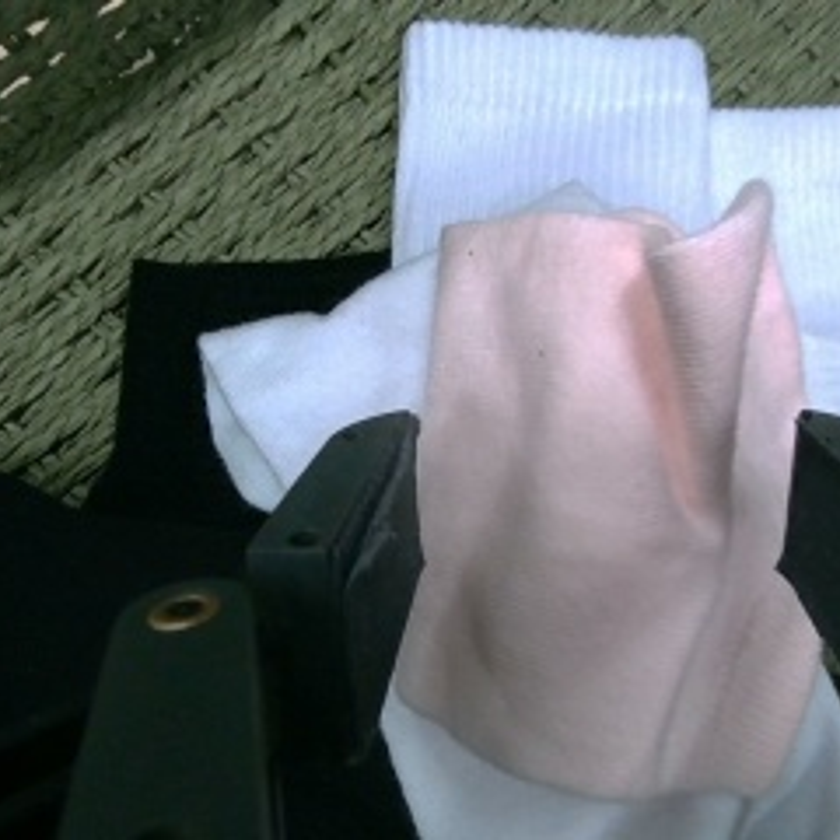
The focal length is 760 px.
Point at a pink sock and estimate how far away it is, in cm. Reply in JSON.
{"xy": [603, 526], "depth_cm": 10.2}
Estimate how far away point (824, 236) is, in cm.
18.1
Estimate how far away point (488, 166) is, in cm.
16.8
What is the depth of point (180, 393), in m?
0.15
